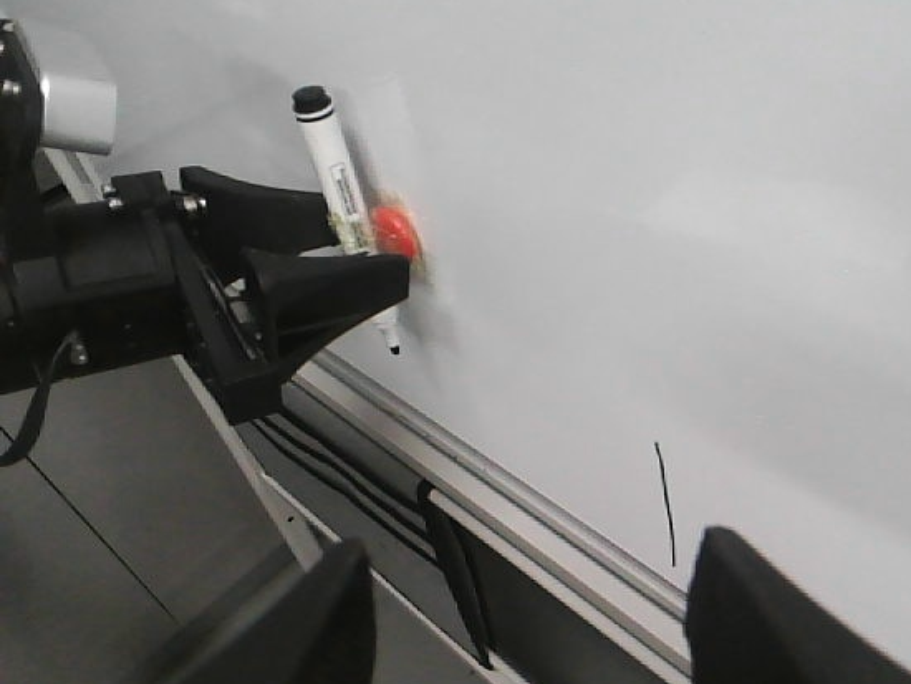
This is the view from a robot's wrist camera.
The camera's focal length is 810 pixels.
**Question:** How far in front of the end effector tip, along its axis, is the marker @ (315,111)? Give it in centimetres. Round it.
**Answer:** 23 centimetres.

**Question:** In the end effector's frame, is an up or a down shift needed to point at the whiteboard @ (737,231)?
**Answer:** Up.

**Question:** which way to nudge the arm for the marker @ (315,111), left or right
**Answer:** Left.

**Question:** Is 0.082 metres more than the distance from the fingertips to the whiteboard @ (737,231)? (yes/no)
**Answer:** No.

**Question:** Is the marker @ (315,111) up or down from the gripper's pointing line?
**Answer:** Up.

